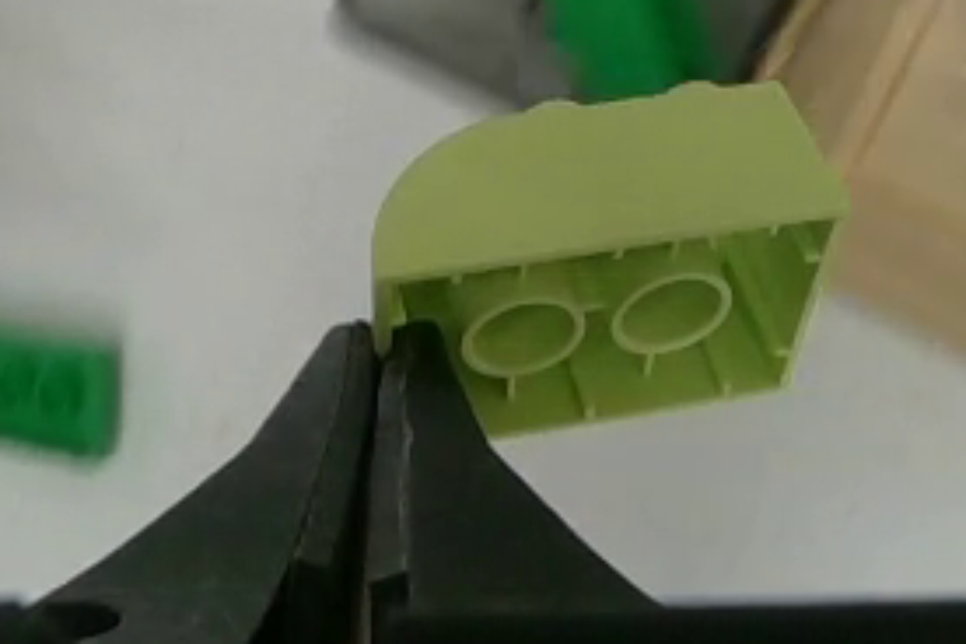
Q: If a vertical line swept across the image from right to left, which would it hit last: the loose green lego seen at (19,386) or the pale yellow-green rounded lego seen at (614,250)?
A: the loose green lego
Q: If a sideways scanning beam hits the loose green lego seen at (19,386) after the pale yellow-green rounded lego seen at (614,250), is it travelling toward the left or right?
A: left
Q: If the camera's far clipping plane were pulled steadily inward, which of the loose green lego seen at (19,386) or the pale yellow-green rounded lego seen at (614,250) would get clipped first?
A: the loose green lego
